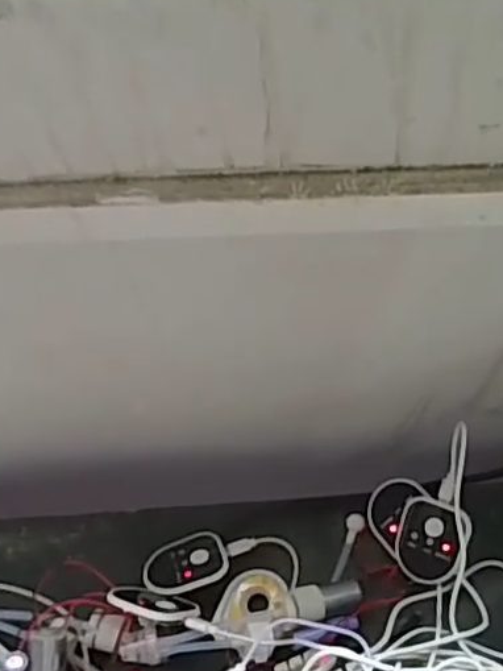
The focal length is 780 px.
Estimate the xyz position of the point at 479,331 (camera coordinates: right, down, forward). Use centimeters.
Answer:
(14.7, -0.2, 49.0)

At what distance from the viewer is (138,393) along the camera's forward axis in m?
0.584

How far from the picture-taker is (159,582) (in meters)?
0.551

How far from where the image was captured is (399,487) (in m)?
0.550

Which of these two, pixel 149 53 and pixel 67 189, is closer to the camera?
pixel 149 53

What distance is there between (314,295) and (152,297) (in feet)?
0.303

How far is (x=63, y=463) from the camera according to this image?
2.244 ft

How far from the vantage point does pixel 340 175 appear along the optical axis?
1.185 feet

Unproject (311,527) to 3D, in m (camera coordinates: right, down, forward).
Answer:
(0.046, 0.147, 0.582)

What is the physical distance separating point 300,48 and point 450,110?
0.224ft

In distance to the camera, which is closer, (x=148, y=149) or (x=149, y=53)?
(x=149, y=53)

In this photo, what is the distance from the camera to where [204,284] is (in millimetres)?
452

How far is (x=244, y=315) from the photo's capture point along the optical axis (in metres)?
0.476

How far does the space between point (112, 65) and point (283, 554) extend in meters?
0.366

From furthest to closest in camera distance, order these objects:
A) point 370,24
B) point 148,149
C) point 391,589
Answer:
point 391,589 → point 148,149 → point 370,24

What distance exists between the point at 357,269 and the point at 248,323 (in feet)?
0.300

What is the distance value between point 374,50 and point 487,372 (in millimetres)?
288

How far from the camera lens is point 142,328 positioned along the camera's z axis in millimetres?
493

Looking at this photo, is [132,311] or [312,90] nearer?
[312,90]

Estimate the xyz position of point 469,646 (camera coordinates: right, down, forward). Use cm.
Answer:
(13.4, 19.3, 44.9)

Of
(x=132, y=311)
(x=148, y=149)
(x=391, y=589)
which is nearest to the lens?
(x=148, y=149)

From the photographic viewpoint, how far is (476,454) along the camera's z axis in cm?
62.1
